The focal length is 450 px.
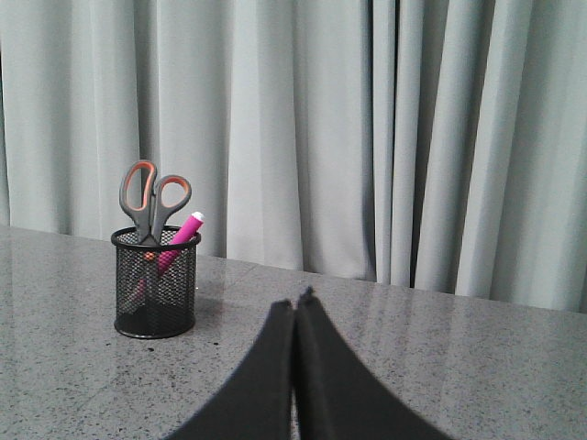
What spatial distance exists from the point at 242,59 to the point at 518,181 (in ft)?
1.437

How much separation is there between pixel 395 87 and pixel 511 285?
33.5 centimetres

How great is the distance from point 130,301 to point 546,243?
54.3 cm

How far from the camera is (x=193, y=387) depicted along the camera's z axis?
37.3 cm

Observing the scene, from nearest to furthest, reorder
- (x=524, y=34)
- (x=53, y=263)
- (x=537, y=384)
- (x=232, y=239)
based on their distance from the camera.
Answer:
(x=537, y=384) < (x=524, y=34) < (x=53, y=263) < (x=232, y=239)

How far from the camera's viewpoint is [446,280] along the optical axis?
2.247ft

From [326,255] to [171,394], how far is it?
40.6 centimetres

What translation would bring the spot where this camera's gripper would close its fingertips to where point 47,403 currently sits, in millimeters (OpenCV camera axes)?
(-187, 112, 221)

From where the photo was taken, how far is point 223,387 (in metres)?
0.075

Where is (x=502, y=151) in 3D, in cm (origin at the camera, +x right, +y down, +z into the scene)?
(28.2, -8.1, 62.2)

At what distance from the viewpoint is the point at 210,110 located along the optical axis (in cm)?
72.4

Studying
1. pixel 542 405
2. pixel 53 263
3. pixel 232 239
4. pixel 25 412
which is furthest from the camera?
pixel 232 239

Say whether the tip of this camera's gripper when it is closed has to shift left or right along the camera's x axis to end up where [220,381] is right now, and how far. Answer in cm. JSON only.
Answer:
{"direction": "left", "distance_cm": 6.6}

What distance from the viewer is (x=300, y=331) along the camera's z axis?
0.309ft

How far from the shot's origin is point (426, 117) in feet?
2.160

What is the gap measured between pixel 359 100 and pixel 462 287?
1.031 ft

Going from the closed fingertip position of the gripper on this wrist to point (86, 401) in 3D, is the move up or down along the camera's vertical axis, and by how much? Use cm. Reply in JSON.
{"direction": "down", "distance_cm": 11.3}

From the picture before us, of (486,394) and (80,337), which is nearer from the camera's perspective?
(486,394)

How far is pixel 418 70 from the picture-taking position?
0.637 meters

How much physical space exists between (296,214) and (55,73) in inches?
19.01

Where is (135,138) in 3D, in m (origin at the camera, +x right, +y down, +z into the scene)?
(-0.270, -0.120, 0.754)

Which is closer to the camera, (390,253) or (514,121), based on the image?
(514,121)

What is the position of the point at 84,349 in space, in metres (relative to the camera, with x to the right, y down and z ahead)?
(-0.196, 0.129, 0.420)

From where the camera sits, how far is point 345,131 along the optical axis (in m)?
0.687

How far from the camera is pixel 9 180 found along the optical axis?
2.666 ft

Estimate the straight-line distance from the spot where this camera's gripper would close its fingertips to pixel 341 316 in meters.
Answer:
0.435

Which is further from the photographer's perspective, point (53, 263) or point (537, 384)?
point (53, 263)
